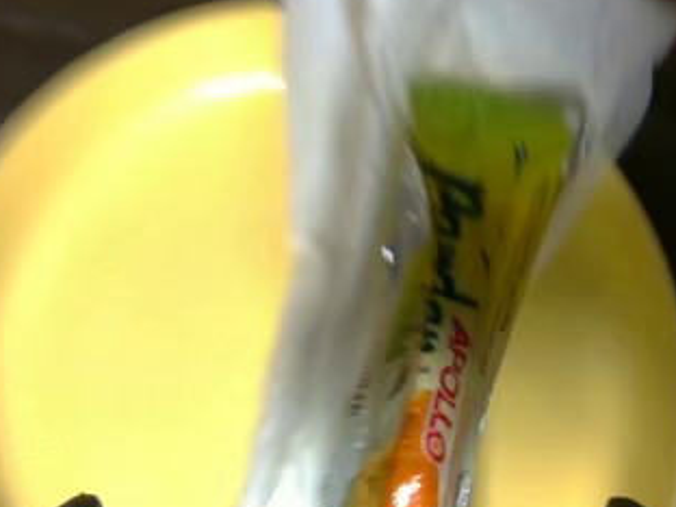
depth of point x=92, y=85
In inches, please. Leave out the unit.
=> 7.1
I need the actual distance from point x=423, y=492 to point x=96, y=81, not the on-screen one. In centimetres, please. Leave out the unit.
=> 12.8
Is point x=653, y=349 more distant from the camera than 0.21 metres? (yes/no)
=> No
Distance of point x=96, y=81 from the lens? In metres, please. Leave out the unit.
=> 0.180
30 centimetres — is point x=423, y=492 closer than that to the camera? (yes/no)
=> Yes
